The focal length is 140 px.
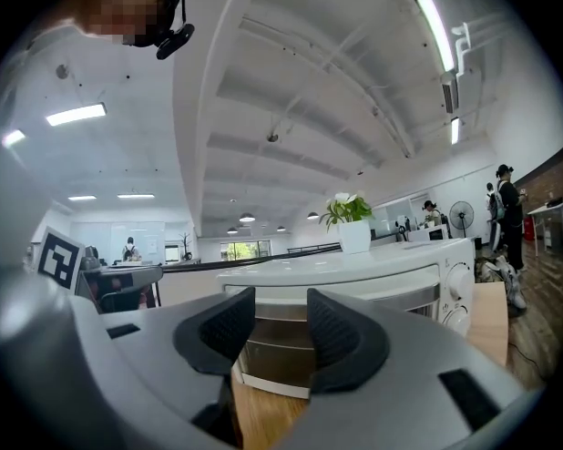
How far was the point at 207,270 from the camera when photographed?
668 millimetres

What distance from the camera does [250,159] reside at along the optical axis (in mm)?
3842

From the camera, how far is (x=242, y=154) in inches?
138.83

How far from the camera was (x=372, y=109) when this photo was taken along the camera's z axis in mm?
2021

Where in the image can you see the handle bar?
(406, 298)

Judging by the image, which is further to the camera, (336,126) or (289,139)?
(289,139)

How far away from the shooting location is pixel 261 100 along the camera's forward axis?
1987 mm

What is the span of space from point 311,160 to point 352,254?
4.86 meters

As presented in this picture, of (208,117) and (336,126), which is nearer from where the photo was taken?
(208,117)

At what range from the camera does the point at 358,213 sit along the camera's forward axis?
284 mm

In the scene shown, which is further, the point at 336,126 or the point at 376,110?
the point at 336,126

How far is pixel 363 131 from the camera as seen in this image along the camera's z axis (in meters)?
2.92

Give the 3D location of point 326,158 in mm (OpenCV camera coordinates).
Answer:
(1534, -2269, 4294)

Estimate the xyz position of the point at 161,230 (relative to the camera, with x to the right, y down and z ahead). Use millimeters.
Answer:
(-4162, 216, 3897)

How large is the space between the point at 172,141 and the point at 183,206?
110.22 inches

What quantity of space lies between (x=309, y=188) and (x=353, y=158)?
2291 millimetres

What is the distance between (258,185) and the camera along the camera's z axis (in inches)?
196.56

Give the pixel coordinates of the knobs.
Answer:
(456, 289)

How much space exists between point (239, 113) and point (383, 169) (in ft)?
17.15
